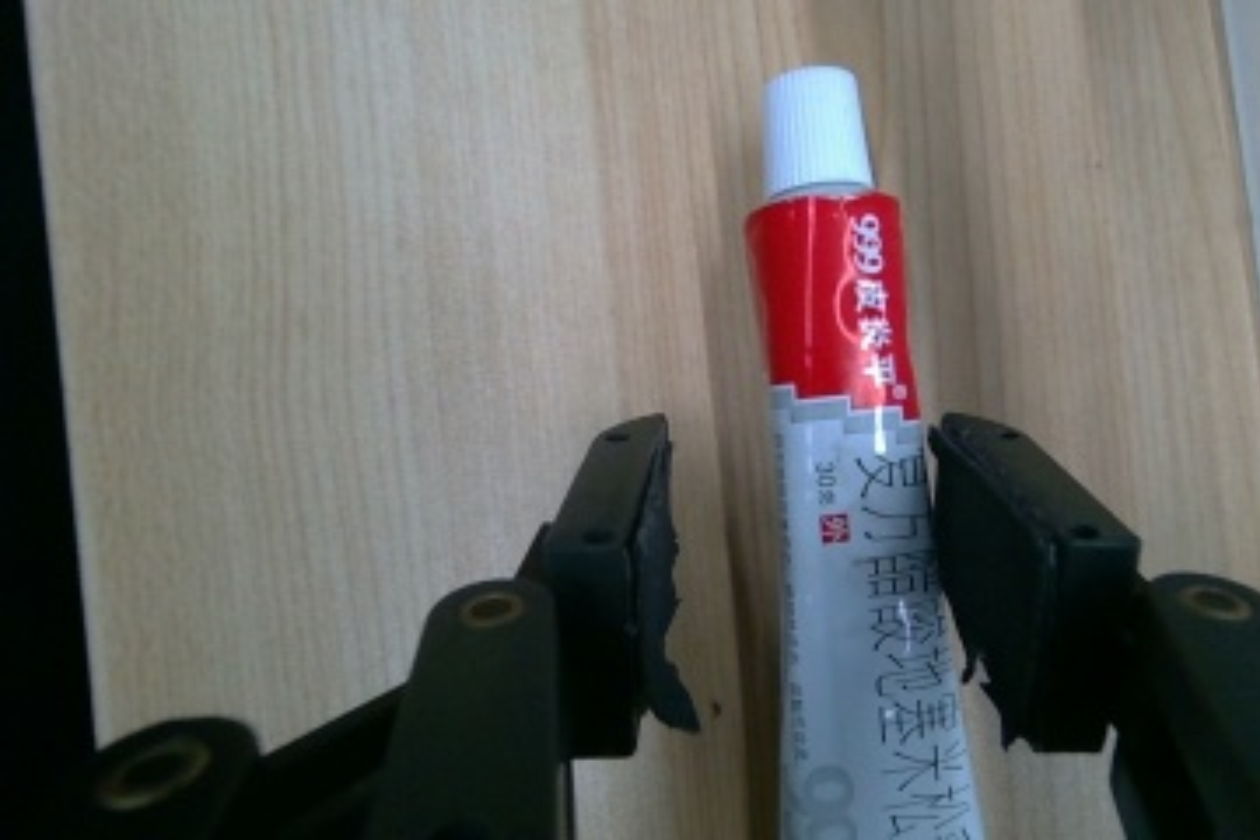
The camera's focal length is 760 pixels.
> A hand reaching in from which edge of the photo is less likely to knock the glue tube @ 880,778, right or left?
left
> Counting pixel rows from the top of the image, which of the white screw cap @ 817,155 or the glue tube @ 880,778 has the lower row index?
the white screw cap
